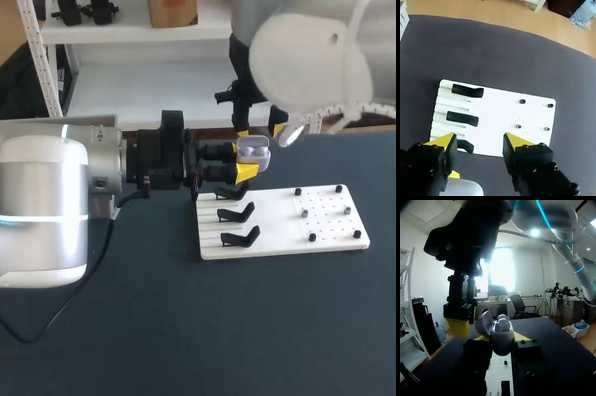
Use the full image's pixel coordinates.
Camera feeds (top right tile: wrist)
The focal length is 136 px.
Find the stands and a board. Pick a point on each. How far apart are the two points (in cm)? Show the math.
Stands: pixel (468, 91), depth ≈ 28.6 cm
Board: pixel (502, 119), depth ≈ 30.0 cm
Offset in the image plane ≈ 9.9 cm
Depth offset = 30.0 − 28.6 = 1.4 cm
Straight-line distance = √(offset in the image plane² + depth offset²) = √(9.9² + 1.4²) = 10.0 cm
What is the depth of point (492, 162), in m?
0.284
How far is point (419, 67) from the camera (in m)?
0.312
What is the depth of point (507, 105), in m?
0.307
